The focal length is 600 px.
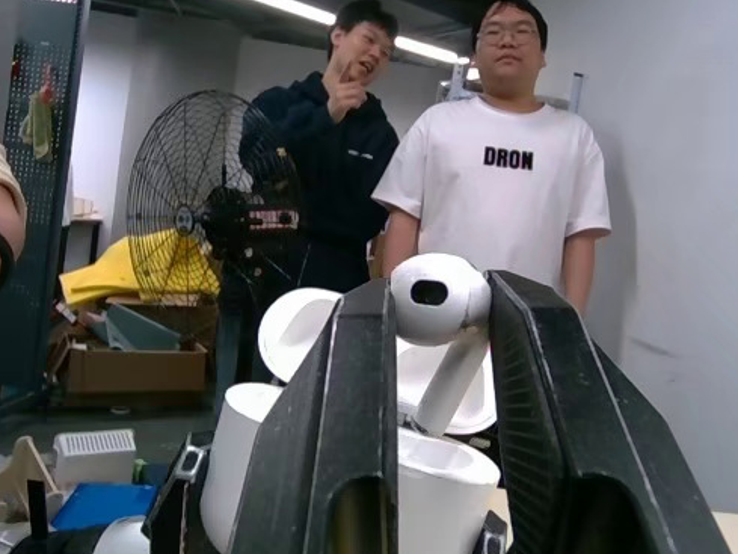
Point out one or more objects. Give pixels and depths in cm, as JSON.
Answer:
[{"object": "case", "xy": [409, 497], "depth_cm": 12.6}]

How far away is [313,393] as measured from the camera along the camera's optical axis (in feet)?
0.228

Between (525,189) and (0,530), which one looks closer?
(0,530)

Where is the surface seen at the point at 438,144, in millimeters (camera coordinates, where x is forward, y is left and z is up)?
(1426, -170, 323)

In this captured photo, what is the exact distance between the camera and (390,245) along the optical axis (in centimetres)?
147.7

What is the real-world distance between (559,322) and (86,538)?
254 millimetres

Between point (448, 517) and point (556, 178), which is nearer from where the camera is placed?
point (448, 517)

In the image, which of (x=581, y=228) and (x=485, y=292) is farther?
(x=581, y=228)

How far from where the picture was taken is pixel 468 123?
143.8 centimetres

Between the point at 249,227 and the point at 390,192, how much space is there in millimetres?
414

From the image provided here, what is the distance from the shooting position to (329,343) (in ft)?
0.249

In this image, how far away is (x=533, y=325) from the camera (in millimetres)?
76

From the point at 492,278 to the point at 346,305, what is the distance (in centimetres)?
2.9

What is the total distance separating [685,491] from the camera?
0.189 feet

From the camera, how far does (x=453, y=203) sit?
1.404 m

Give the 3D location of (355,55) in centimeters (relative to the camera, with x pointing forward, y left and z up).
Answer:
(138.8, 3.0, 52.5)

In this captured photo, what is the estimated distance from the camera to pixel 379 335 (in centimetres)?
7.6
